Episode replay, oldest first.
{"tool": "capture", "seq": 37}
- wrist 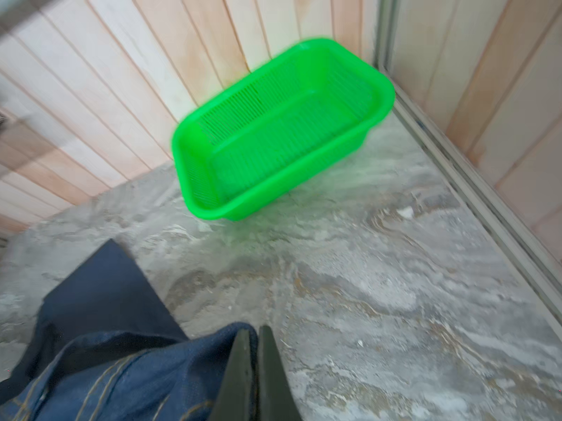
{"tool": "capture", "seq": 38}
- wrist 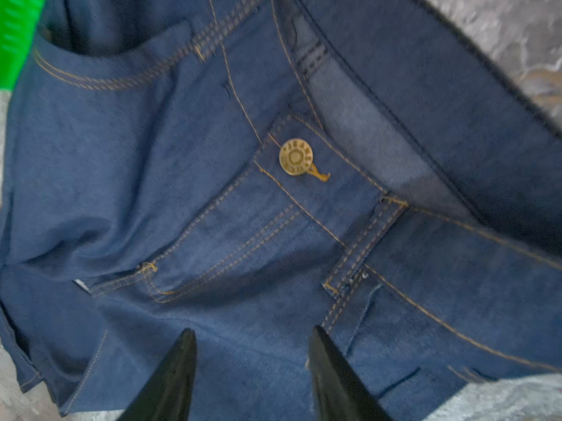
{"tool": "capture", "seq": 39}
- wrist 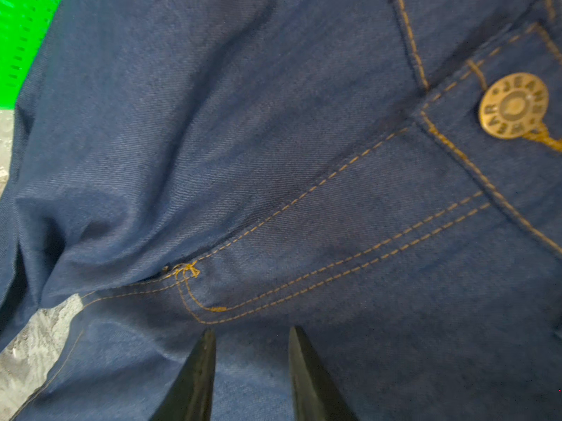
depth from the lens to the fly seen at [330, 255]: 0.125 meters.
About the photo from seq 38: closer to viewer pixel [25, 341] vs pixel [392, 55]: Pixel [392, 55].
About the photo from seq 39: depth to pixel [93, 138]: 0.109 meters.
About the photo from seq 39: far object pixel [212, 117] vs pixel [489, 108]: Pixel [212, 117].
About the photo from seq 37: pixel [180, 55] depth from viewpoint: 0.441 meters.
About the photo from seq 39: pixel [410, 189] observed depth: 0.104 meters.
